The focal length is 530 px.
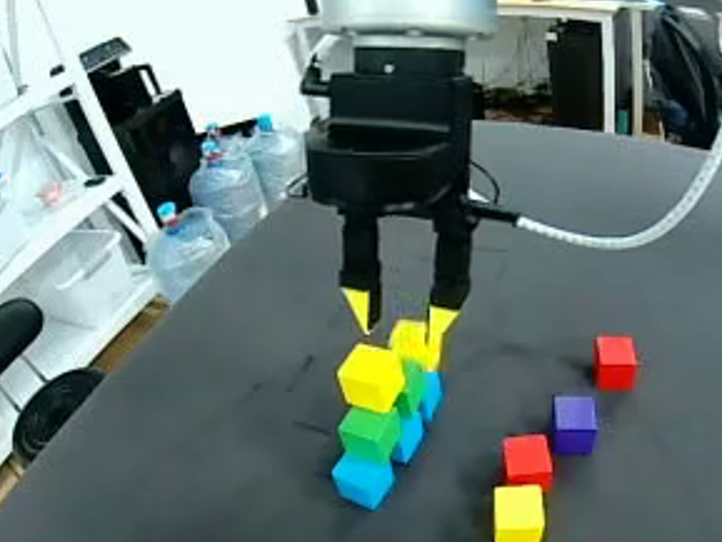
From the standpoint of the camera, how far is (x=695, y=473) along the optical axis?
30.4 centimetres

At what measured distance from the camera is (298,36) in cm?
286.5

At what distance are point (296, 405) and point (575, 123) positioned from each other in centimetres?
241.7

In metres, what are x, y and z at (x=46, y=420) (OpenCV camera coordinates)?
(-0.766, 0.331, 1.075)

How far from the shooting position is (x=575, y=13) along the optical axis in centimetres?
205.2

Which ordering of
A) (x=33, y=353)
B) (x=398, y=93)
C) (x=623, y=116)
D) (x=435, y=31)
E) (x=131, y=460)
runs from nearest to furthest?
(x=435, y=31) < (x=398, y=93) < (x=131, y=460) < (x=33, y=353) < (x=623, y=116)

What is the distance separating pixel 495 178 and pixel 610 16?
1.922 m

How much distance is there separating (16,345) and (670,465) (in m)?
1.302

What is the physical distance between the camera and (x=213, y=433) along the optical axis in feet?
1.394

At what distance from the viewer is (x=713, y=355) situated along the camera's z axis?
385mm

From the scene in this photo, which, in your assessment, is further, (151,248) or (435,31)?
(151,248)

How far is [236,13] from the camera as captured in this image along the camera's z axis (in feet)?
8.232

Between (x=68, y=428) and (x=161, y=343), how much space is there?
13.8 centimetres

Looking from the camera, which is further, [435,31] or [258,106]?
[258,106]

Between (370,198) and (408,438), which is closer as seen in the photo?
(370,198)

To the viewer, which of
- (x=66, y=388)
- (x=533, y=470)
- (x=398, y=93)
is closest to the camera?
(x=398, y=93)

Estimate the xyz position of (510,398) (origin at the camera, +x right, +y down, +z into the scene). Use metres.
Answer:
(0.120, 0.097, 0.397)

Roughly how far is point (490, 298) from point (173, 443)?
1.062 feet

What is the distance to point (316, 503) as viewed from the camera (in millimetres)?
352

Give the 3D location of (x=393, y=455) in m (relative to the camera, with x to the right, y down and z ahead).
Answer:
(0.024, 0.133, 0.364)

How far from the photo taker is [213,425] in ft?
1.415

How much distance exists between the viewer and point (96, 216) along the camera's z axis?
188.6cm

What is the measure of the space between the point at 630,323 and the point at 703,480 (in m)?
0.168
